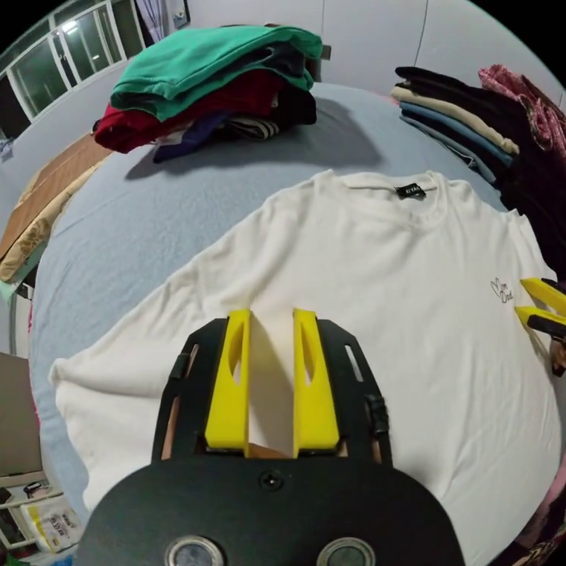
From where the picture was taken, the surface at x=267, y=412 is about 0.15 m away.
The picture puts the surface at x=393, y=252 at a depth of 0.23 m.
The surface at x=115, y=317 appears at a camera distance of 0.19 m.
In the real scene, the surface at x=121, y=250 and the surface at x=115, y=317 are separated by 0.10 m, point to point.
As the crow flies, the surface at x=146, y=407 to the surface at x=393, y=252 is 0.31 m.
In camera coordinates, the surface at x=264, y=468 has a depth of 0.04 m.
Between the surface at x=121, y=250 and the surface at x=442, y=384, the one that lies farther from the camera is the surface at x=121, y=250.
